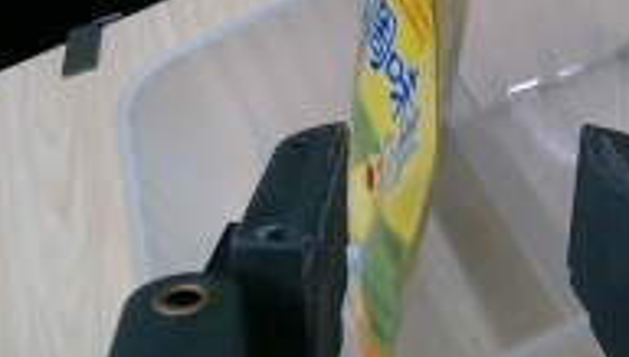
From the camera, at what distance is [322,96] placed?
298 millimetres

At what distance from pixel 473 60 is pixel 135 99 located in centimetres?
14.2

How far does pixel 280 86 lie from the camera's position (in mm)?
289

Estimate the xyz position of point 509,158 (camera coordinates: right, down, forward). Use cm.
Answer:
(8.6, -0.9, 30.5)

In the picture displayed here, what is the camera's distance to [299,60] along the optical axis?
284 mm

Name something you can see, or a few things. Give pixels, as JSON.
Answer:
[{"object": "pouch", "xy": [411, 63]}]

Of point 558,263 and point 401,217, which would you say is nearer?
point 401,217

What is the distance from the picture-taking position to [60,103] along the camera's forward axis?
42.8 centimetres

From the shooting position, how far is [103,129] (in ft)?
1.323

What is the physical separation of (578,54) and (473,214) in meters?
0.094

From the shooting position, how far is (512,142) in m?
0.309

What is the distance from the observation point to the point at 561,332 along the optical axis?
0.200 metres

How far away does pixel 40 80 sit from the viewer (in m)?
0.450

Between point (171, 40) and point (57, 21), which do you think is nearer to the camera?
point (171, 40)

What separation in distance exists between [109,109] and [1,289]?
0.112 m

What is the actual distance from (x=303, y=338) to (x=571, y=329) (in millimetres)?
149

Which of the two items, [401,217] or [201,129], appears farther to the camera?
[201,129]

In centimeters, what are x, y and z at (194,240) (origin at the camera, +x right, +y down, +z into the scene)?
(-4.2, 2.2, 26.5)
